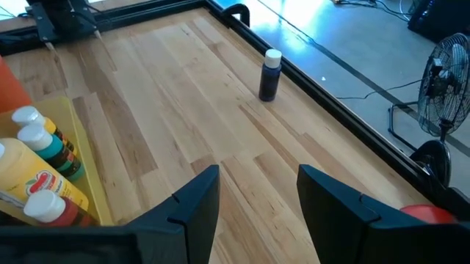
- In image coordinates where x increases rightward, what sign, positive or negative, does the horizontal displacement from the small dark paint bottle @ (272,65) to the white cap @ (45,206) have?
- Negative
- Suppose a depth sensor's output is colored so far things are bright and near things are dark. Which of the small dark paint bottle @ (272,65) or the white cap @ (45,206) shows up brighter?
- The small dark paint bottle
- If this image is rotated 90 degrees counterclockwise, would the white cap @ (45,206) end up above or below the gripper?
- Below
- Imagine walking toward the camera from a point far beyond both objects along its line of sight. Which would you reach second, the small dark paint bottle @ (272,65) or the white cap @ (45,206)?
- The white cap
